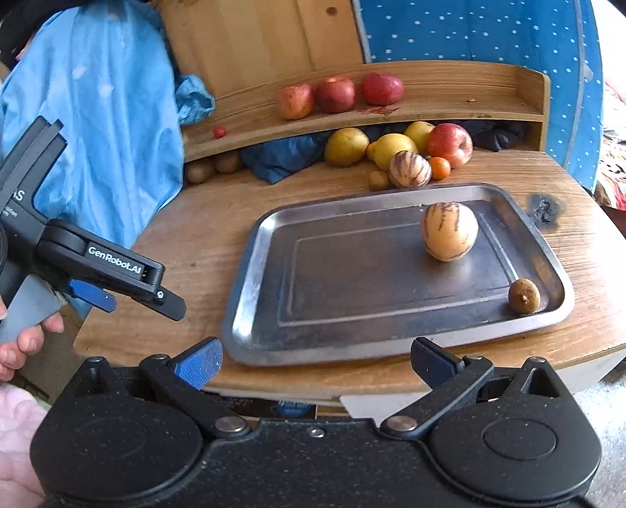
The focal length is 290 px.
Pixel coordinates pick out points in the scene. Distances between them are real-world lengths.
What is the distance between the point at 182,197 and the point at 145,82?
0.243 metres

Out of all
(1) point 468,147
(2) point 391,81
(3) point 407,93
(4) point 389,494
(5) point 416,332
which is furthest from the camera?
(3) point 407,93

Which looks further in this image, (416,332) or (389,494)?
(416,332)

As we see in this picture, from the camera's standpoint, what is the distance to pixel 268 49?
418 mm

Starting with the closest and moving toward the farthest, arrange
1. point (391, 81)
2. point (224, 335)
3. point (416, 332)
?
point (416, 332) → point (224, 335) → point (391, 81)

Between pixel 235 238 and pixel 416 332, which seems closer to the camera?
pixel 416 332

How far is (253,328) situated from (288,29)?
495mm

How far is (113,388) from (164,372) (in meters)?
0.017

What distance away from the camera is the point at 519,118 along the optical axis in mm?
334

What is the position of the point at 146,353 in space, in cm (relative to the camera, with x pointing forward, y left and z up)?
(25.1, 17.1, -8.5)

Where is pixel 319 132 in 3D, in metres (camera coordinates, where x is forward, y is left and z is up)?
(0.420, -0.005, 0.213)

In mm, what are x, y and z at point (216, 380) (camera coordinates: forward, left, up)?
(221, 82, -92)

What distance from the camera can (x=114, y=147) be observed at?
1.152 ft

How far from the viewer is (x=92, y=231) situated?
1.161 feet

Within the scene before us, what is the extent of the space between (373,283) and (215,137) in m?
0.418

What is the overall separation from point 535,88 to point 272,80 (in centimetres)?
47.5

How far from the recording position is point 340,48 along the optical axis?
402mm

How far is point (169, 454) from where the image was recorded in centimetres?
4.2

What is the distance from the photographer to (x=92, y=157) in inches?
13.05

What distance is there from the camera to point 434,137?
0.335 metres

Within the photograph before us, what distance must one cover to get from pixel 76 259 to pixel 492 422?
186mm

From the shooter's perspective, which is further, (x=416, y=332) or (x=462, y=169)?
(x=462, y=169)

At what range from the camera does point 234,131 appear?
0.480 meters
